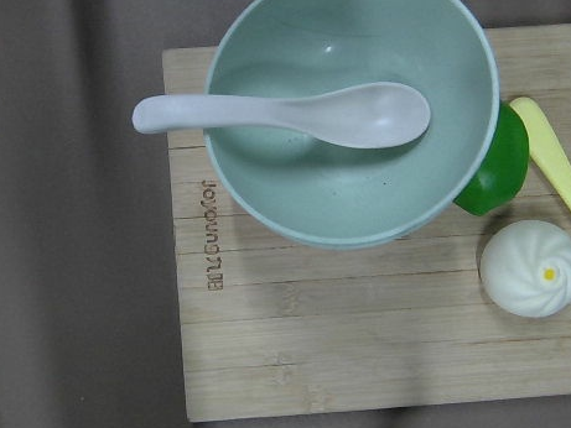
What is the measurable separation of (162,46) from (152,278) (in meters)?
0.153

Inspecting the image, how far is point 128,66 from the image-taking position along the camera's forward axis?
14.81 inches

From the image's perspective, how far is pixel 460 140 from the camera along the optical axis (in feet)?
0.868

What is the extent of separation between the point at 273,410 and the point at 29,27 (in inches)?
11.60

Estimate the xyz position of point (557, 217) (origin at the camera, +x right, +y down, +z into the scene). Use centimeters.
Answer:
(17.2, 0.2, 36.3)

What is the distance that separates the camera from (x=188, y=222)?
361 mm

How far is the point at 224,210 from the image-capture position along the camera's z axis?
36.1cm

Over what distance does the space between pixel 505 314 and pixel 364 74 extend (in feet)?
0.585

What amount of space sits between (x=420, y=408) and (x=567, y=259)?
0.134 m

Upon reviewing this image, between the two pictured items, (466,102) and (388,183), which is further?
(388,183)

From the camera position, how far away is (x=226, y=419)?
1.233ft

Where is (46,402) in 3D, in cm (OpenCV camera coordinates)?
(-15.8, 12.5, 37.7)

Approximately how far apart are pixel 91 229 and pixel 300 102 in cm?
17.6

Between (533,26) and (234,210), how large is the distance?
0.736 feet

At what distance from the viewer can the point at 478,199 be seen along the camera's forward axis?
32.1 centimetres

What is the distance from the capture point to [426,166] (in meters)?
0.281

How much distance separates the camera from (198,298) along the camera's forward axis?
36.1 centimetres

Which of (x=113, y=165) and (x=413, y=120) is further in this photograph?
(x=113, y=165)

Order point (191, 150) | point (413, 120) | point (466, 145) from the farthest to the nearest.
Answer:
point (191, 150) > point (413, 120) > point (466, 145)

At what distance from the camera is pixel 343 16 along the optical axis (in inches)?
11.46

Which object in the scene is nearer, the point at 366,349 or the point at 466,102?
the point at 466,102

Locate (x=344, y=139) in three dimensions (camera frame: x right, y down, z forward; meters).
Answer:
(0.030, -0.038, 0.290)

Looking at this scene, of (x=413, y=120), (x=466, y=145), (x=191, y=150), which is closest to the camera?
(x=466, y=145)
